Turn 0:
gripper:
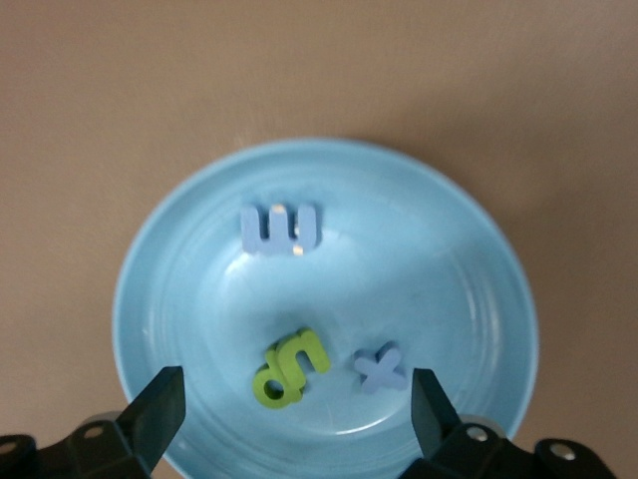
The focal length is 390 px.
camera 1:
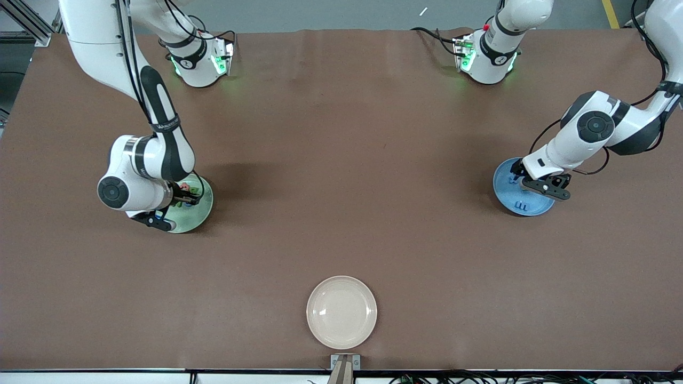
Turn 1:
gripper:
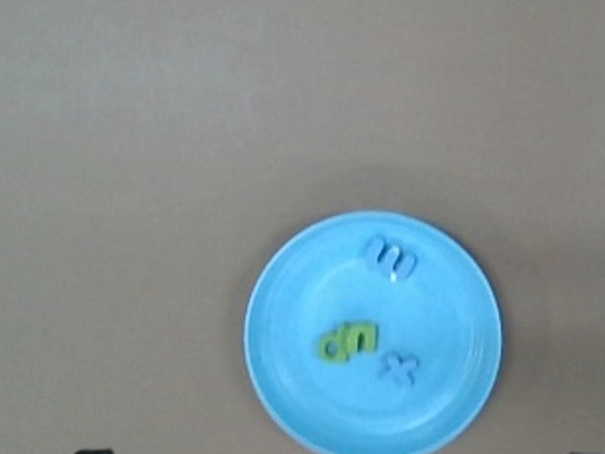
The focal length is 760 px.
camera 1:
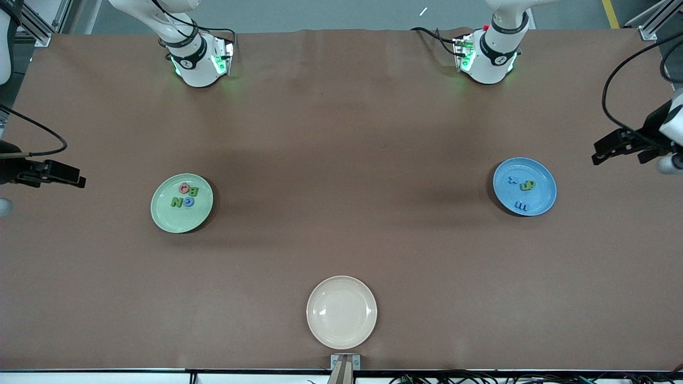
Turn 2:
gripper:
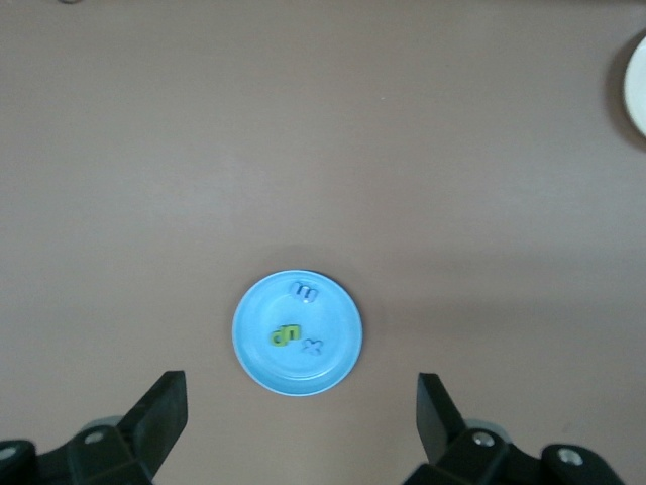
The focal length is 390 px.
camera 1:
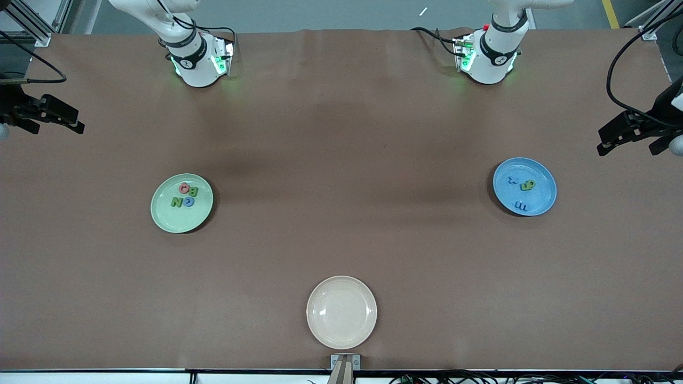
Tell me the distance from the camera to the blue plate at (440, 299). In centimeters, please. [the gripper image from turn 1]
approx. 60.0 cm

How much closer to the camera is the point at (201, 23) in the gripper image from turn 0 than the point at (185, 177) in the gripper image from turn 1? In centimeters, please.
44.1 cm

